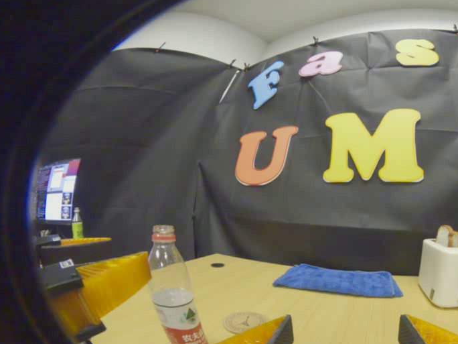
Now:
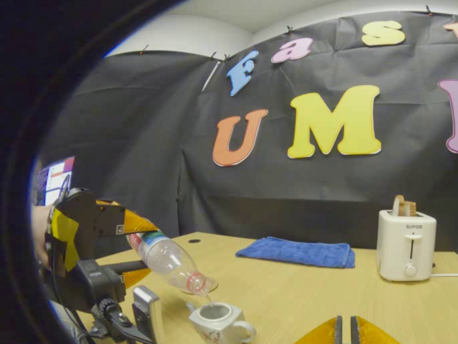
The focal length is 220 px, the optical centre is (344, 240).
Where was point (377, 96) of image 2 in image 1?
[418, 121]
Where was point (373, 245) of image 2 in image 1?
[414, 272]
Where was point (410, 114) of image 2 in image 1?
[450, 142]
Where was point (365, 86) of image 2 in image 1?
[406, 110]
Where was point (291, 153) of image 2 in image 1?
[327, 176]
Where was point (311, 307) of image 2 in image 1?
[384, 342]
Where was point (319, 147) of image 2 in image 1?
[359, 172]
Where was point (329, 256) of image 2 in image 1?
[376, 286]
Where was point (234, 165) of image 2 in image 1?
[261, 185]
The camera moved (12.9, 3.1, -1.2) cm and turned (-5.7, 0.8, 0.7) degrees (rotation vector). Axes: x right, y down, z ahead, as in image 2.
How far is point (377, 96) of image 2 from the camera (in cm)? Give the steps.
Match in image 1: (418, 121)
Lens distortion: too large to triangulate
Depth: about 62.6 cm
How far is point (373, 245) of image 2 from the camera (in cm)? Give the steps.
Match in image 1: (414, 272)
Lens distortion: too large to triangulate
Depth: about 78.0 cm
